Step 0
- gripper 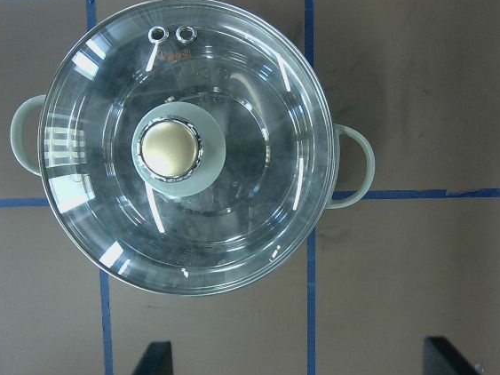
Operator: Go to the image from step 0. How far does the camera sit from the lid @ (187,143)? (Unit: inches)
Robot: It's roughly 10.8 inches from the lens.
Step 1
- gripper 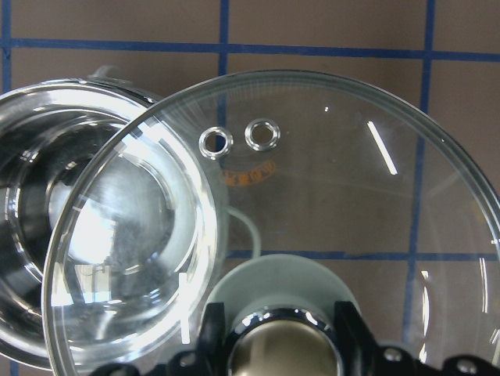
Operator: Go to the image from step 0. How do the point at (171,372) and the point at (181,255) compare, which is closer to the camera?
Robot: The point at (171,372) is nearer.
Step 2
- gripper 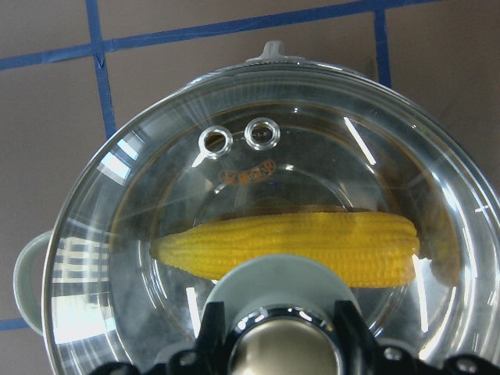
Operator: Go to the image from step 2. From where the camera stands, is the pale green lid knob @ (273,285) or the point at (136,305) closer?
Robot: The pale green lid knob @ (273,285) is in front.
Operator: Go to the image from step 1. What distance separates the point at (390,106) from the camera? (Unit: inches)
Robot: 7.5 inches, roughly.
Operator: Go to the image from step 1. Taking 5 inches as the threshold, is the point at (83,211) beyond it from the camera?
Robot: Yes.
